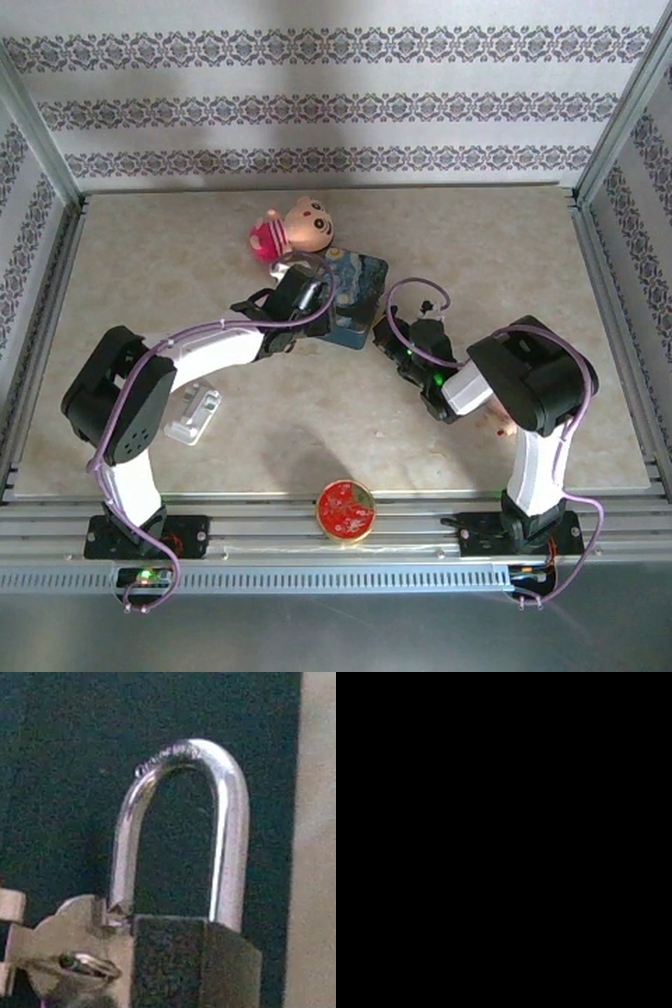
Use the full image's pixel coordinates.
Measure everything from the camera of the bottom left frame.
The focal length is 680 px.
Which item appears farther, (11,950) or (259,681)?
(259,681)

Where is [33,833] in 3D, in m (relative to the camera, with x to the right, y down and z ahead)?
(-0.020, -0.001, 0.103)

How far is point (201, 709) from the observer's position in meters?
0.129

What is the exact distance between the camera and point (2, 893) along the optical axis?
0.094 m

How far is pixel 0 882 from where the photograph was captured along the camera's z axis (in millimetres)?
98

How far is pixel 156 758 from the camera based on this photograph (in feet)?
0.339

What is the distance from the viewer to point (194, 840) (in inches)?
4.76

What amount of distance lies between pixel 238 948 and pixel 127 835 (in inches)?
1.45

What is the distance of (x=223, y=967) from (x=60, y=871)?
0.043 meters

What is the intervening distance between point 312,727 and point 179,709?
0.033 meters

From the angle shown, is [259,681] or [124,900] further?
[259,681]

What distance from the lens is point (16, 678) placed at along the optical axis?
0.354ft

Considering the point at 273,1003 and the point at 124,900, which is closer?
the point at 124,900

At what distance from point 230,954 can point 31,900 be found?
0.040m

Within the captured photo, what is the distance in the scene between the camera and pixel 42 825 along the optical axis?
10.4 cm

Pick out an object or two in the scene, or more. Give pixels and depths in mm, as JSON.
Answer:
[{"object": "hasp", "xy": [17, 948], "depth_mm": 94}, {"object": "blue tin", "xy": [45, 724], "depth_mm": 109}]

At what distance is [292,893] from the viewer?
0.437ft

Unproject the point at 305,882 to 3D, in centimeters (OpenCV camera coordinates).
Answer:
(2.7, 0.8, 13.1)
